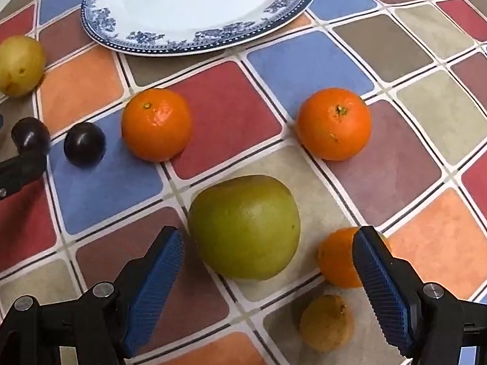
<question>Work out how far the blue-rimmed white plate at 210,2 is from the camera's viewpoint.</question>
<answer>Close to 22.4 cm.</answer>
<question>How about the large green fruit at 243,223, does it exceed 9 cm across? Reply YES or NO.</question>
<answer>NO.</answer>
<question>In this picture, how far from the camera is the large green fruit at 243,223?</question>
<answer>Close to 10.7 cm.</answer>
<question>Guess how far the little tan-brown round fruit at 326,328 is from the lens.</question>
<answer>About 11.0 cm from the camera.</answer>
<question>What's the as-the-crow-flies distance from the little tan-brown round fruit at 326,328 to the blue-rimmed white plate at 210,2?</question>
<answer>24.1 cm</answer>
